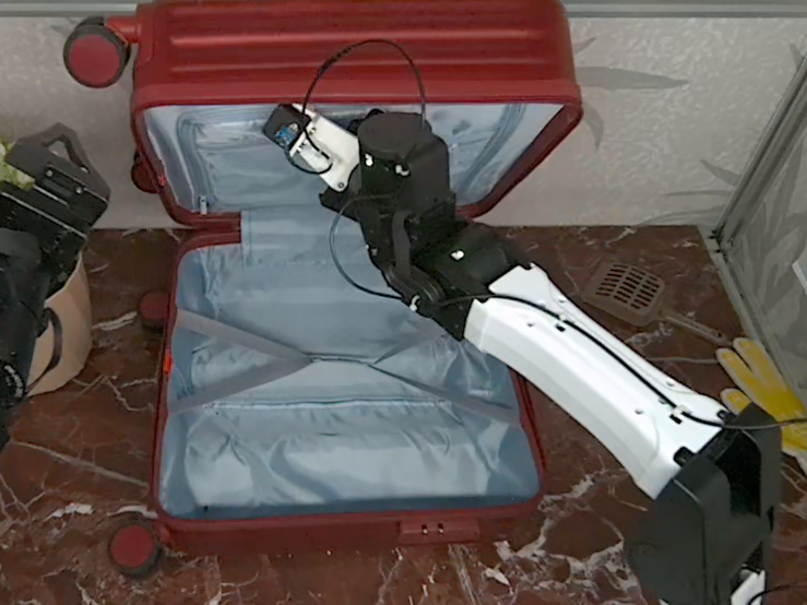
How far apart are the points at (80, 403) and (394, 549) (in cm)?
44.2
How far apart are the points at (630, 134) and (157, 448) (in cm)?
79.4
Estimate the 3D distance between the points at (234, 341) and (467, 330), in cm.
45.2
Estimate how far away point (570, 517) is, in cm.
94.5
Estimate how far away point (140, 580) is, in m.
0.89
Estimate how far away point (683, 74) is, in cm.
107.6
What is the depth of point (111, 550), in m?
0.87
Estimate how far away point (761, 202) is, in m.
1.18
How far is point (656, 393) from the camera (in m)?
0.53
